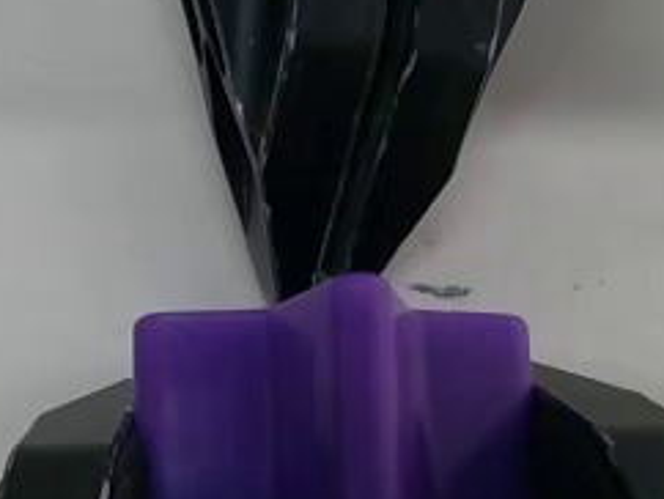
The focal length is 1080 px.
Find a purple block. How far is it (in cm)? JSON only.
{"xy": [338, 492], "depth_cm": 7.8}
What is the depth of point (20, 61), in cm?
11.1
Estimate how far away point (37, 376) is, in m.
0.104
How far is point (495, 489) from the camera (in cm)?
8.2
